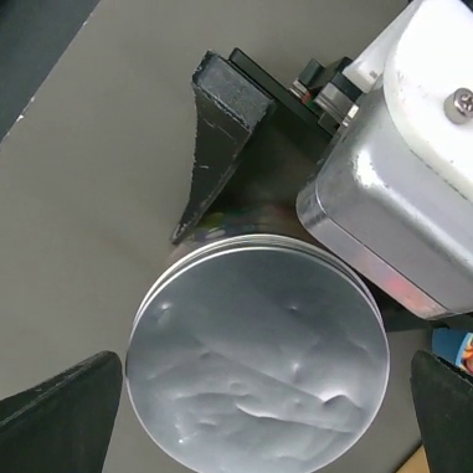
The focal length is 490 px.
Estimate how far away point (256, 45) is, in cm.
21.7
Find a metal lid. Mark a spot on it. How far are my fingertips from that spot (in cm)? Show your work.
Where the fingertips would meet: pixel (264, 368), depth ≈ 14.9 cm
Metal lid: pixel (258, 359), depth ≈ 15.3 cm
Forward = object depth − fingertip depth = 15.3 − 14.9 = 0.4 cm
Right of the fingertips ≈ -0.2 cm
Down from the fingertips ≈ -0.2 cm
Total distance = √(forward² + right² + down²) = √(0.4² + (-0.2)² + (-0.2)²) = 0.5 cm
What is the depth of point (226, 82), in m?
0.128
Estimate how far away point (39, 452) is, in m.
0.096
